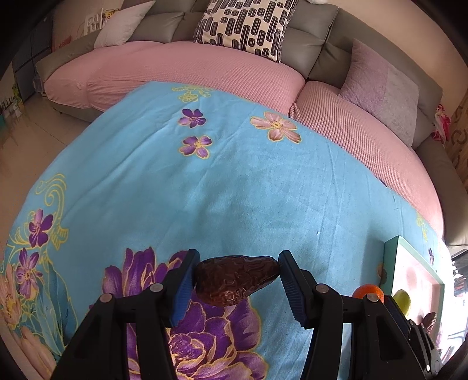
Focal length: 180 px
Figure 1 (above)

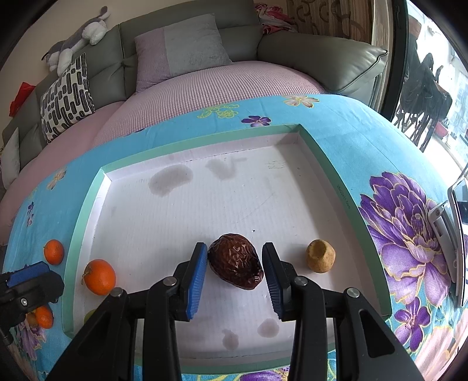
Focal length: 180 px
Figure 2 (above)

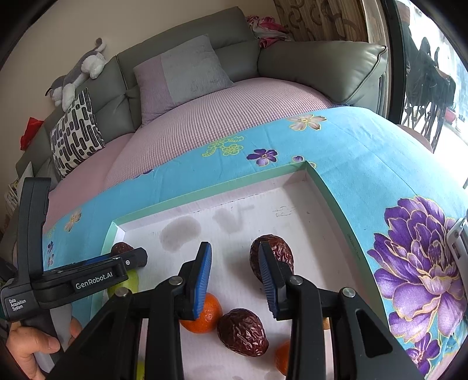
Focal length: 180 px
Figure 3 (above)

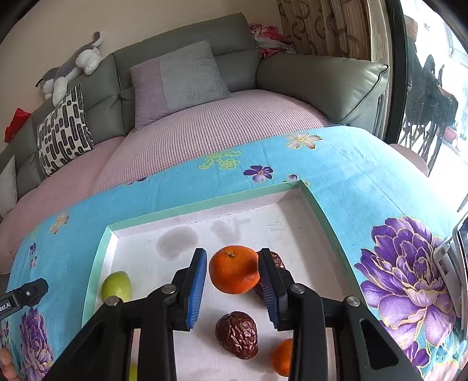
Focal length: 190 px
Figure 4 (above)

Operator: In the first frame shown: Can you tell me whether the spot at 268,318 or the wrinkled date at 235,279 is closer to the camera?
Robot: The wrinkled date at 235,279
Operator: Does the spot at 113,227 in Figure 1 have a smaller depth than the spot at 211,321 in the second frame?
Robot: No
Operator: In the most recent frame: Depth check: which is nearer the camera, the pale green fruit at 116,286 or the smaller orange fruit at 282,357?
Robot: The smaller orange fruit
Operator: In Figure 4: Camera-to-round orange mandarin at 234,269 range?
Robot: About 4.6 in
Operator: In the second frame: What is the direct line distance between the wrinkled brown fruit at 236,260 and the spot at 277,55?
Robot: About 31.8 in
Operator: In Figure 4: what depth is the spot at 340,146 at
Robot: About 12.8 in
